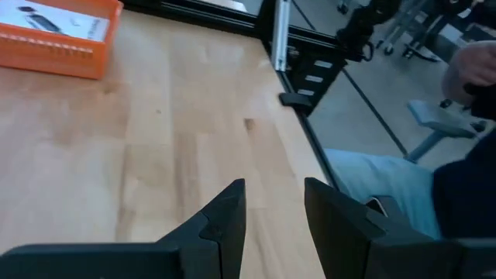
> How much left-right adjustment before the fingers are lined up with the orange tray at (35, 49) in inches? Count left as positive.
9.2
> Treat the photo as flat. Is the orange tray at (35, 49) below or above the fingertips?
above
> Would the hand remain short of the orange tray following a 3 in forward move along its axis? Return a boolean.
true
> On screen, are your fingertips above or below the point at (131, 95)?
below
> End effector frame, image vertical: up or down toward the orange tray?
up
